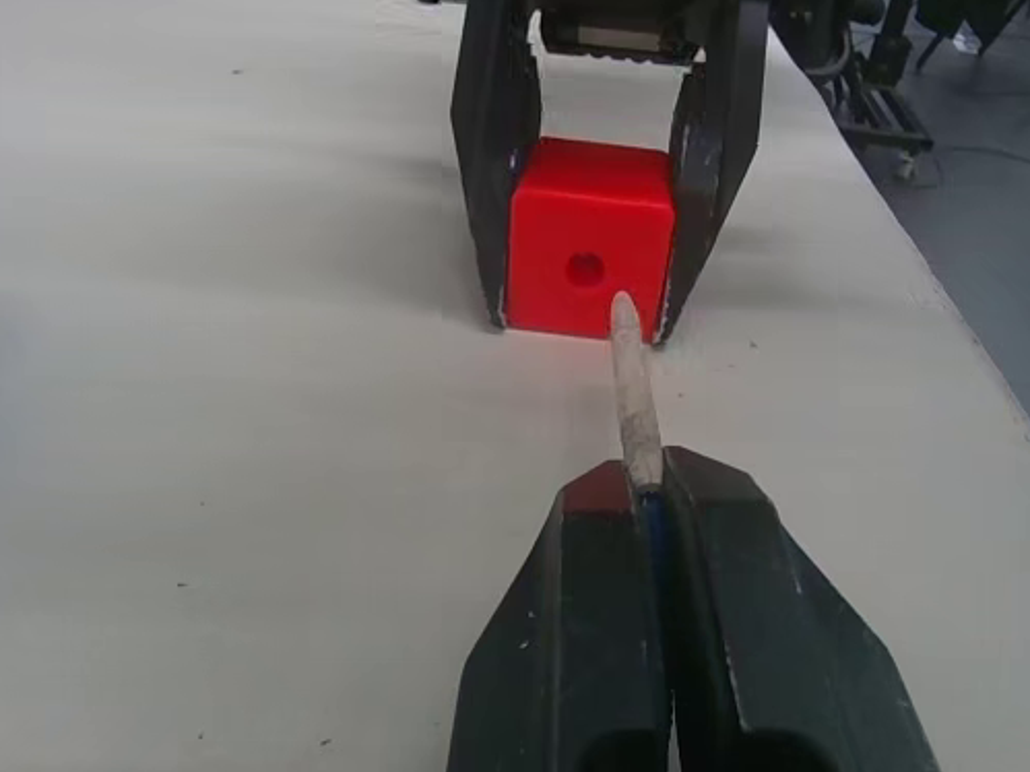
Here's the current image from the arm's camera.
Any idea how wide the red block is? A gripper closing on the red block needs an opening of about 2.9 cm.
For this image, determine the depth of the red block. From where the picture was taken, the red block is about 14.5 cm away.
